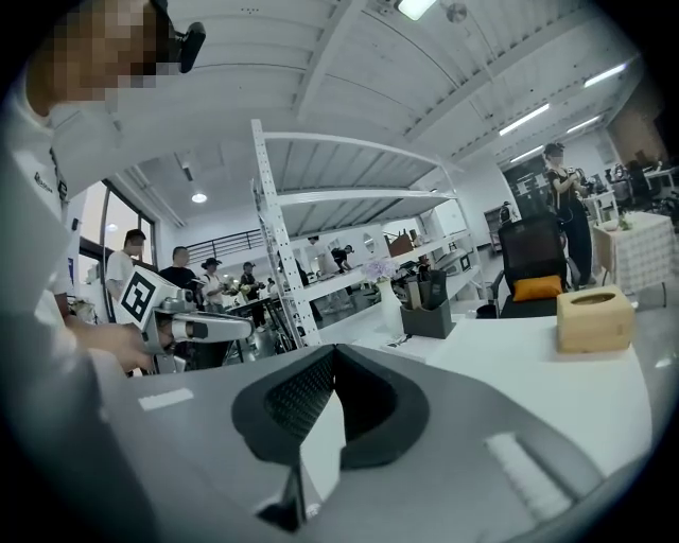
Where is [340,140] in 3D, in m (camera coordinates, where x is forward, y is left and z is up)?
(0.887, -0.022, 0.813)

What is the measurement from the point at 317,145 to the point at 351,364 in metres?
1.168

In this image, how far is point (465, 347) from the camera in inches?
13.15

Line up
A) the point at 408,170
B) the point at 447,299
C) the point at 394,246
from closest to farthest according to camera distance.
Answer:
the point at 447,299 < the point at 394,246 < the point at 408,170

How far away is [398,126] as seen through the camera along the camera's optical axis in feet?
6.518

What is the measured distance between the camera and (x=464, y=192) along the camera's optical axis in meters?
3.798

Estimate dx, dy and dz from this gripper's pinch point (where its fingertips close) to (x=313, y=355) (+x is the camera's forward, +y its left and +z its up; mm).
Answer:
(-18, 7, 0)

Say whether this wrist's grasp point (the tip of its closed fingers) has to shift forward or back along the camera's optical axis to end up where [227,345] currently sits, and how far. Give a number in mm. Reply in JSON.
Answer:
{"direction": "forward", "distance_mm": 98}

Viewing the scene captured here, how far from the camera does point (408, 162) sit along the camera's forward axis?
1369mm

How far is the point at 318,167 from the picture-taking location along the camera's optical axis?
112.8 centimetres

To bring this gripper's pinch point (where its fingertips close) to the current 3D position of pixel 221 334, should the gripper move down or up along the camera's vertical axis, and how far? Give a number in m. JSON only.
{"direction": "down", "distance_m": 0.036}

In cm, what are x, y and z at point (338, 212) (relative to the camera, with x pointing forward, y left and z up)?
(110.7, -1.6, 38.1)

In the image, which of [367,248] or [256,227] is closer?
[367,248]

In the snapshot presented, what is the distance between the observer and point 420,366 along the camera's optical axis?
0.064 m

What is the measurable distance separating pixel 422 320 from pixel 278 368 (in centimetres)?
51.6

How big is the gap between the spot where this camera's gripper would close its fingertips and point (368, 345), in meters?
0.535

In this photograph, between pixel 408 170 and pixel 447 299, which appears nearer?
pixel 447 299

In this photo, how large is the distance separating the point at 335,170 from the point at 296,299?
3.742ft

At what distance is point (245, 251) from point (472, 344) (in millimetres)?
6220

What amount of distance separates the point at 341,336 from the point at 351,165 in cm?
133.5

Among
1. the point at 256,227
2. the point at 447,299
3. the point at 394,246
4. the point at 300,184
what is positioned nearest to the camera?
the point at 447,299

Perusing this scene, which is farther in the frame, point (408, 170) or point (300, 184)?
point (408, 170)

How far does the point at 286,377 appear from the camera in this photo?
0.060 meters

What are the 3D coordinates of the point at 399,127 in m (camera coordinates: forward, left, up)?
(2.010, -1.004, 2.218)

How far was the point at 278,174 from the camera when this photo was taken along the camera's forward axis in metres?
1.056

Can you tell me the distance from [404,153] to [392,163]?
16.3cm

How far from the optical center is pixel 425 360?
0.357 metres
